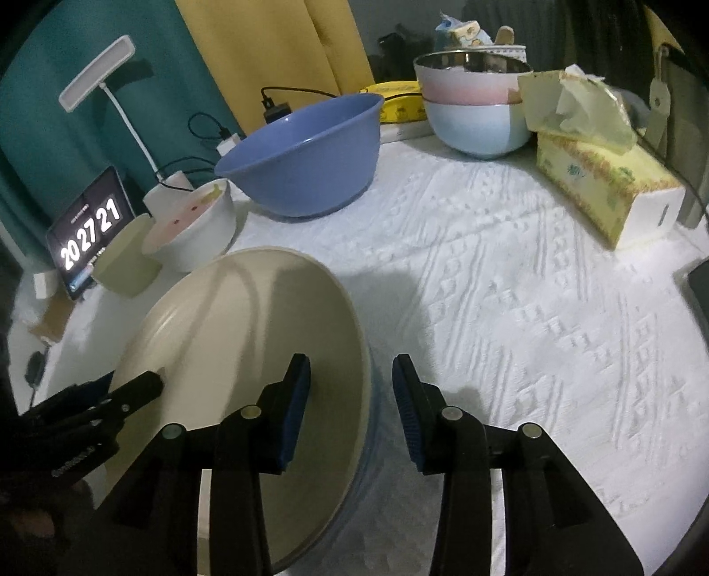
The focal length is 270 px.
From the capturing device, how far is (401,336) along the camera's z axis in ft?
0.476

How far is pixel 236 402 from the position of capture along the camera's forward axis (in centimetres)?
14.0

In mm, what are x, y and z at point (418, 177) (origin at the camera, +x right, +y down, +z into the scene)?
(65, -109, 243)

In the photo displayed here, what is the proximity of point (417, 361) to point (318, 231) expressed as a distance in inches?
5.79

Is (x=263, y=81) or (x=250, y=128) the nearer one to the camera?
(x=263, y=81)

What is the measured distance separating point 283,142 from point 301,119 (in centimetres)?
3.4

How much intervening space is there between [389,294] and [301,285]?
0.173ft

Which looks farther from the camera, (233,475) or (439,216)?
(439,216)

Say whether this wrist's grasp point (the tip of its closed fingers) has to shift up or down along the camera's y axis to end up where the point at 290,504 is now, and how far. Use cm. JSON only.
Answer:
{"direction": "down", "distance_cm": 6.2}

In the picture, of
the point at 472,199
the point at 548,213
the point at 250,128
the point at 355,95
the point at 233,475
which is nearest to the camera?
the point at 233,475

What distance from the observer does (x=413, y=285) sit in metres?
0.164

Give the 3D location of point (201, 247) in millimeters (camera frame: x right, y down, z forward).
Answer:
(-140, -39, 226)

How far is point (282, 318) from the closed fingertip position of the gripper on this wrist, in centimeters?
5.5

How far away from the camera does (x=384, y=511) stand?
0.090 meters

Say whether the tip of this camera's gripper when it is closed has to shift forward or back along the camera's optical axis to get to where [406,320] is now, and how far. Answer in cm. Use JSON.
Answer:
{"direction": "forward", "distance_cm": 2.2}

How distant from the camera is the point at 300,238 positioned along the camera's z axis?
0.236 metres

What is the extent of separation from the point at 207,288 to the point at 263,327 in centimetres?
6.2

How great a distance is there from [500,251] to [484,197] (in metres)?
0.065

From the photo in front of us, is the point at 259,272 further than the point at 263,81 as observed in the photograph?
No

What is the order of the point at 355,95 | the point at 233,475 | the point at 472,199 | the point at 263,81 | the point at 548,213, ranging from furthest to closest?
the point at 263,81, the point at 355,95, the point at 472,199, the point at 548,213, the point at 233,475

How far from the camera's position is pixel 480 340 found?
128mm

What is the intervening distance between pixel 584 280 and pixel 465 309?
8.4cm

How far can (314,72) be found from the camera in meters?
0.305

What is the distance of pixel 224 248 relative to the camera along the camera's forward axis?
10.10 inches

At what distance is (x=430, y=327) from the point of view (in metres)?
0.143

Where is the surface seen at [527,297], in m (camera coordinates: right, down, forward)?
(0.100, 0.004, 0.132)

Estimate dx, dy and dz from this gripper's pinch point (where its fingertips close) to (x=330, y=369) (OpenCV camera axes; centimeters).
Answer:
(-1.1, 0.2, -0.3)
